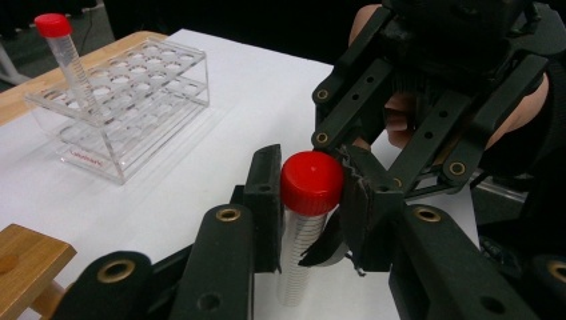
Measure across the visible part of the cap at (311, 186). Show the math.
Physical size ≈ 2.3 cm
Edges: (311, 151), (311, 215)
Apparent size = 215 - 151 = 64 px
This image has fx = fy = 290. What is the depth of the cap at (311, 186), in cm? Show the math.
Distance from the camera = focal length * physical size / apparent size = 290 * 2.3 / 64 = 10.4 cm
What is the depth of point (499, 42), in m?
0.11
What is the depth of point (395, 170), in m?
0.11
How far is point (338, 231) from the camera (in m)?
0.11
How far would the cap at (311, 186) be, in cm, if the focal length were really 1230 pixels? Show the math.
Distance from the camera = focal length * physical size / apparent size = 1230 * 2.3 / 64 = 44.2 cm
